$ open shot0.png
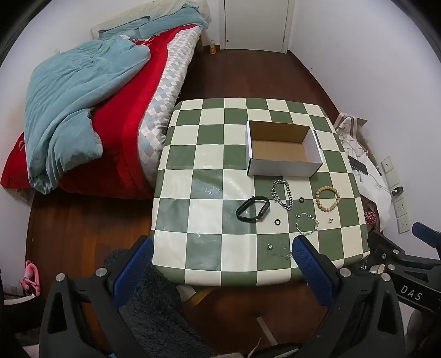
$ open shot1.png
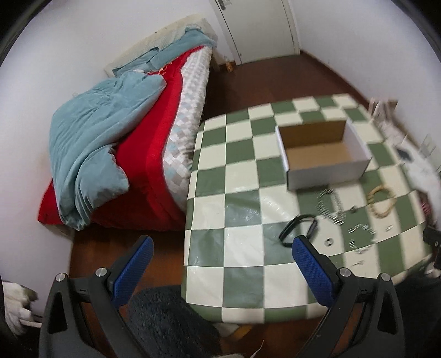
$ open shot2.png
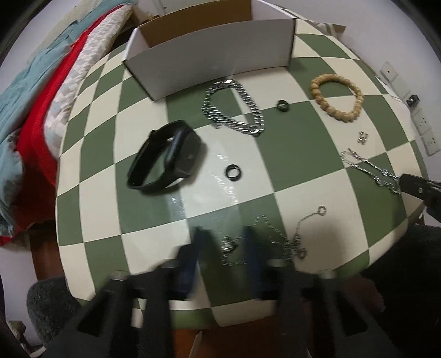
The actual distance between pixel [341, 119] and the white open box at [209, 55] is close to 0.15 m.
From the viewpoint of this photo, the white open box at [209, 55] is 0.13 m away.
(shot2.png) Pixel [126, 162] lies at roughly 0.16 m from the camera.
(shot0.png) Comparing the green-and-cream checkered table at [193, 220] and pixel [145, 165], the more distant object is pixel [145, 165].
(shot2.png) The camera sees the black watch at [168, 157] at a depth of 0.12 m.
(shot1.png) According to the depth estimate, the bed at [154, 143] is 0.50 m from the camera.
